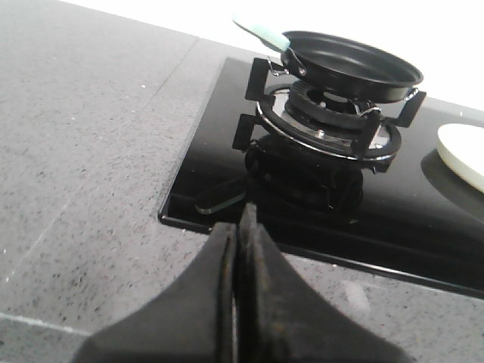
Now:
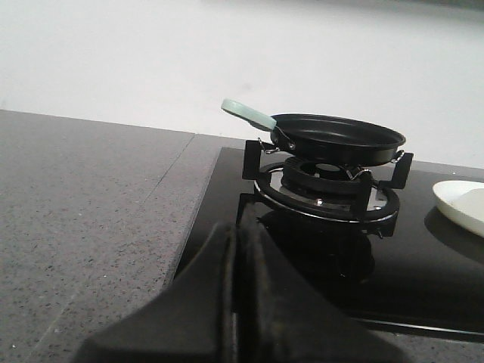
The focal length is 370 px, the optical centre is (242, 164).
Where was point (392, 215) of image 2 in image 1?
[391, 155]
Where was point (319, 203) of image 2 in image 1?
[320, 135]
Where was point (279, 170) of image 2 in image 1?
[284, 92]
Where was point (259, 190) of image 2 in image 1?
[260, 113]
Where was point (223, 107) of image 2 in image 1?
[235, 20]
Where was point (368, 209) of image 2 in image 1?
[369, 147]
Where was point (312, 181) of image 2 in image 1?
[317, 112]
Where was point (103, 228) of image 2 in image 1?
[97, 136]
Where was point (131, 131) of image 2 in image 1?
[130, 26]
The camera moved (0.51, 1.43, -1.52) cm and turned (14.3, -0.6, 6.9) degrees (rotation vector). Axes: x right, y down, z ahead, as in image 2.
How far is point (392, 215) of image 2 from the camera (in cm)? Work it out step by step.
Match in image 1: (391, 155)
Lens distortion: small
Without the rotation = (391, 155) rotated by (-14.3, 0.6, -6.9) degrees = (402, 230)
Parallax in y = 230 - 215 = 15 px
Pixels from centre = 230 - 164 = 66 px
Depth = (focal length × move down - pixels from centre × move ahead) / parallax = (370 × 1.43 - 66 × (-1.52)) / 15 = (529.1 - (-100.32)) / 15 = 629.42 / 15 = 42.0 cm
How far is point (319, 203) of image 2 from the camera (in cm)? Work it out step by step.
Match in image 1: (320, 135)
Lens distortion: small
Without the rotation = (320, 135) rotated by (-14.3, 0.6, -6.9) degrees = (326, 218)
Parallax in y = 218 - 203 = 15 px
Pixels from centre = 218 - 164 = 54 px
Depth = (focal length × move down - pixels from centre × move ahead) / parallax = (370 × 1.43 - 54 × (-1.52)) / 15 = (529.1 - (-82.08)) / 15 = 611.18 / 15 = 40.7 cm
